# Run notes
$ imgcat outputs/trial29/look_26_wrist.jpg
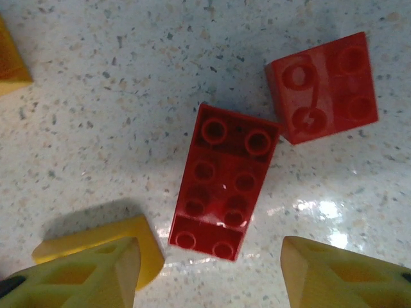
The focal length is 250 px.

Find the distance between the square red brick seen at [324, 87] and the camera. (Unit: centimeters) 9cm or so.
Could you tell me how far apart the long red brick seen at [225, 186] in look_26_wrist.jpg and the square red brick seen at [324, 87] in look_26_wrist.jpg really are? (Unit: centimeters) I get 5cm.
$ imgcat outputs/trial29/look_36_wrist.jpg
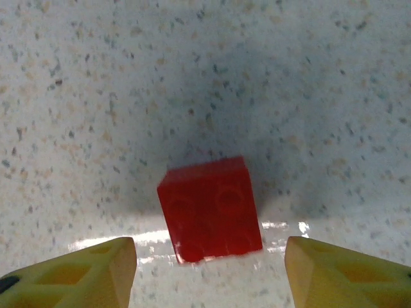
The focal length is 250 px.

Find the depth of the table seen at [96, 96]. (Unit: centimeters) It's roughly 10cm from the lens.
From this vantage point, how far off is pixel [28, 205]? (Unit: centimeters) Maybe 11cm.
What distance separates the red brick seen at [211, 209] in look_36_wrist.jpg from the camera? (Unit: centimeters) Approximately 8cm.
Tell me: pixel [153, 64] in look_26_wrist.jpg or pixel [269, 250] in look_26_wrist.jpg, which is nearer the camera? Pretty sure it's pixel [153, 64] in look_26_wrist.jpg.
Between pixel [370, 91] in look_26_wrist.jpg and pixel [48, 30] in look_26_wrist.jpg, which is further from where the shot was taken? Pixel [48, 30] in look_26_wrist.jpg is more distant.
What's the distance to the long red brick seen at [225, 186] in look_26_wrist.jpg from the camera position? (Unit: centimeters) It's about 10cm away.
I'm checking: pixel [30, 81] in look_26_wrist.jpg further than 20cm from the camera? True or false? False.
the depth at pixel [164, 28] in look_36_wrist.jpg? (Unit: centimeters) Depth: 9cm.
